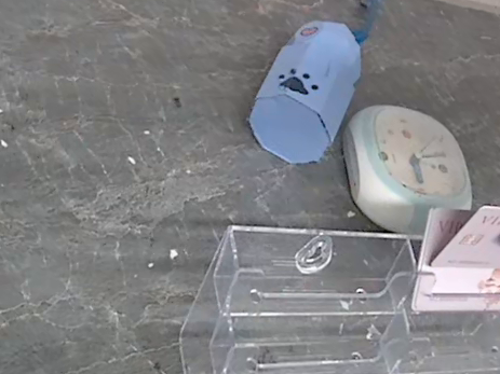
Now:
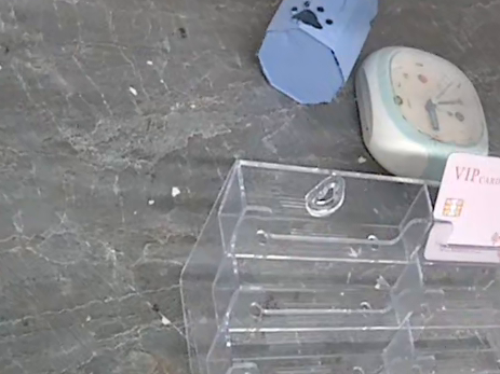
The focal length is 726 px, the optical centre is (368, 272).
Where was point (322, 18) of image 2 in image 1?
[308, 84]
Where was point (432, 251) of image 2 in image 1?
[418, 301]
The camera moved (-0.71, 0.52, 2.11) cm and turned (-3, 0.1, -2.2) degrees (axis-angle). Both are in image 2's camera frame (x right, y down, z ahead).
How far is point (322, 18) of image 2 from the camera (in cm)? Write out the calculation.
Match in image 1: (308, 84)
Lens distortion: small, but non-square pixels can throw off triangulation
Depth ≈ 45.2 cm
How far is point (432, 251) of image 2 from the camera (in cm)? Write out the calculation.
Match in image 1: (418, 301)
Lens distortion: small
Corrected for the turn = (418, 301) rotated by (3, -0.1, 2.2) degrees = (416, 265)
Parallax in x = 416 - 432 = -16 px
Pixels from centre = 416 - 368 = 48 px
Depth = (focal length * move right - pixels from centre * move ahead) / parallax = (726 * (-0.71) - 48 * 2.11) / (-16) = (-515.46 - 101.28) / (-16) = -616.74 / (-16) = 38.5 cm
